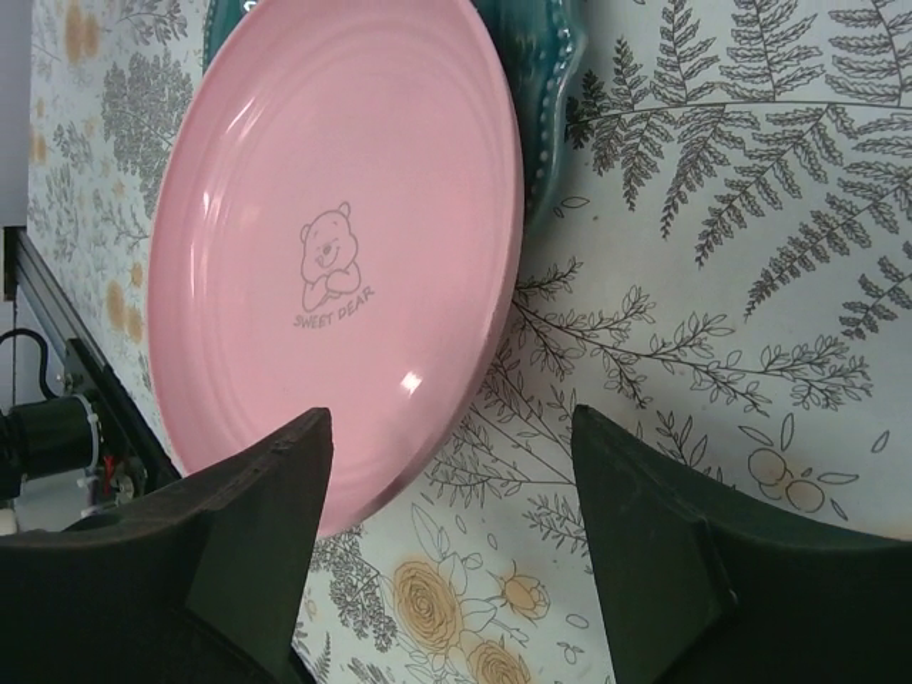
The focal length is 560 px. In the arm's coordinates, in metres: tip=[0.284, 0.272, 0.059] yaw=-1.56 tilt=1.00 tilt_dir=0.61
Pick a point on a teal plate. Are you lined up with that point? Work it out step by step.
Teal plate: pixel (536, 34)
Spot straight below the gripper: (451, 420)
Offset right in the image ≈ 0.009 m
Offset up in the image ≈ 0.104 m
Image right, in the arm's axes = (cos(yaw), sin(yaw)) = (cos(-1.56), sin(-1.56)) = (0.011, -1.000)
Image up, in the arm's axes = (-sin(yaw), cos(yaw)) = (1.000, 0.011)
Move = offset right × image right + offset up × image up = 0.009 × (0.011, -1.000) + 0.104 × (1.000, 0.011) = (0.104, -0.008) m
Goal = tip + move = (0.284, 0.272) + (0.104, -0.008) = (0.388, 0.264) m
Distance to move = √(0.104² + (-0.008)²) = 0.104 m
Lined up (within 0.02 m)? 0.104 ≥ 0.02, so no
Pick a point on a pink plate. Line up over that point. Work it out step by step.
Pink plate: pixel (337, 234)
Spot straight below the gripper: (451, 420)
Offset right in the image ≈ -0.074 m
Offset up in the image ≈ 0.055 m
Image right, in the arm's axes = (cos(yaw), sin(yaw)) = (cos(-1.56), sin(-1.56)) = (0.011, -1.000)
Image up, in the arm's axes = (-sin(yaw), cos(yaw)) = (1.000, 0.011)
Move = offset right × image right + offset up × image up = -0.074 × (0.011, -1.000) + 0.055 × (1.000, 0.011) = (0.054, 0.075) m
Goal = tip + move = (0.284, 0.272) + (0.054, 0.075) = (0.338, 0.347) m
Distance to move = √(0.054² + 0.075²) = 0.092 m
Already lined up (within 0.02 m)? 0.092 ≥ 0.02, so no
